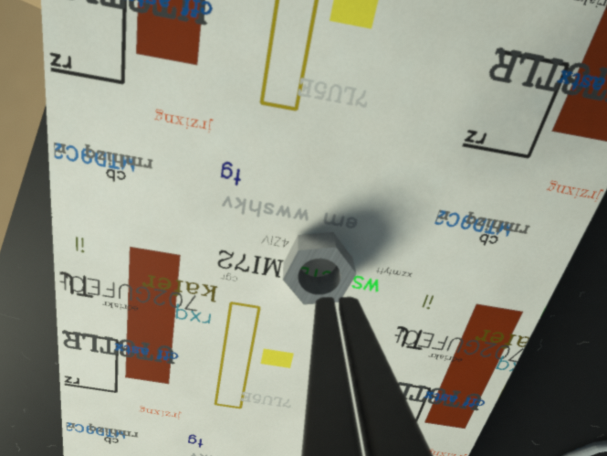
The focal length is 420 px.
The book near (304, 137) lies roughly 4.7 centimeters from the fingertips.
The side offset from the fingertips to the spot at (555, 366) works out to 9.9 centimeters to the right.
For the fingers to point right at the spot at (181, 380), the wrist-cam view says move down.
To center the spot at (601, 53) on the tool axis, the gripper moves 6.9 centimeters to the right and 5.7 centimeters up.
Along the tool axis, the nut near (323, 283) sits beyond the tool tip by 2.8 centimeters.
